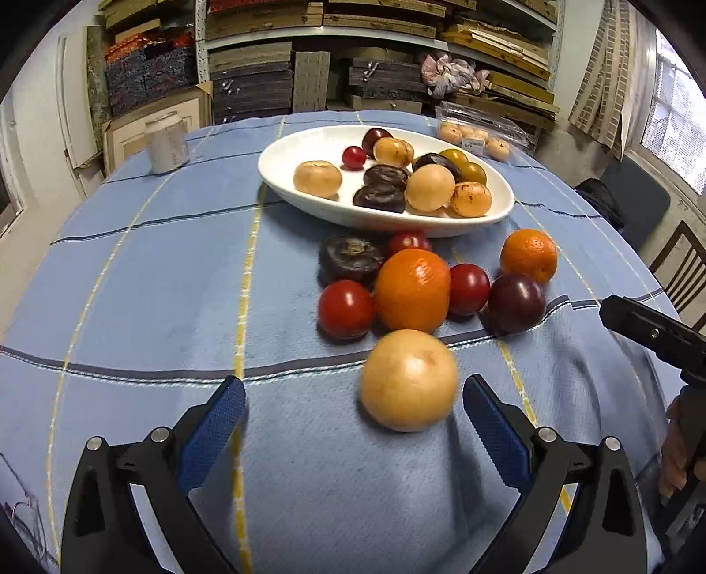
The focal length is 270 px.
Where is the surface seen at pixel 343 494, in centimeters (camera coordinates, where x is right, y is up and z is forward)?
(-0.5, -8.6, 9.8)

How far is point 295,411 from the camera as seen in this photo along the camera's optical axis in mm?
123

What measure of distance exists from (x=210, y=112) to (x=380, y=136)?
3.908ft

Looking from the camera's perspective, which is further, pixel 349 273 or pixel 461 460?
pixel 349 273

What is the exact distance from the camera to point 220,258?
0.186 metres

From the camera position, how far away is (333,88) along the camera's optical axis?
1181 millimetres

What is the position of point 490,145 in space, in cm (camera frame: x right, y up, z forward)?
(25.1, 28.5, 39.4)

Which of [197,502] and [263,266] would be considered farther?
[263,266]

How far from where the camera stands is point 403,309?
5.17 inches

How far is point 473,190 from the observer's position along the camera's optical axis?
0.199m

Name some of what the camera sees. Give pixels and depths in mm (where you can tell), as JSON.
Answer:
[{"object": "white cup", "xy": [167, 141], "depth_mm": 269}, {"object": "dark plum", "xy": [515, 303], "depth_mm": 139}, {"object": "chair", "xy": [680, 270]}, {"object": "white oval dish", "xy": [494, 217], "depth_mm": 177}, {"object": "pale yellow round fruit", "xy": [408, 380], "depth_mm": 101}]

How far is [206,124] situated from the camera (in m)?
0.924

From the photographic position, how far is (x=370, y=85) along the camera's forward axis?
99.8 centimetres

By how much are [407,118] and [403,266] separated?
0.547 m

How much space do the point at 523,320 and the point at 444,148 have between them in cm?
27.8

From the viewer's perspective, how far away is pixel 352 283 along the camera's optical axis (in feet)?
0.463

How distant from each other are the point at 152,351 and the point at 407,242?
17.6 centimetres

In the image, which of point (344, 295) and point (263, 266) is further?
point (263, 266)
